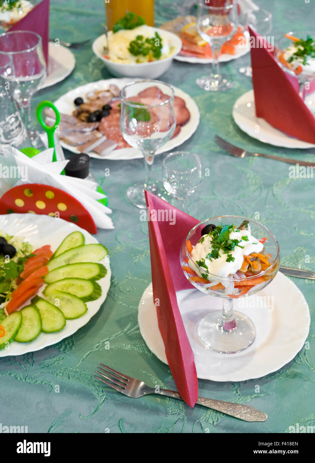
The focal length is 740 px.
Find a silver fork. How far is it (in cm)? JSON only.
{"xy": [144, 390], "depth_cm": 78.6}
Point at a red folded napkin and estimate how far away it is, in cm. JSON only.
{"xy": [167, 289], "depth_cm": 76.2}
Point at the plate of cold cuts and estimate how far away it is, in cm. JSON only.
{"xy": [109, 122], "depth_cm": 115.9}
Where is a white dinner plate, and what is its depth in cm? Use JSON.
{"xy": [267, 323], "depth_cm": 83.9}
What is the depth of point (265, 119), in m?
1.164
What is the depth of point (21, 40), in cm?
117.4
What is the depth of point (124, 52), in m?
1.283
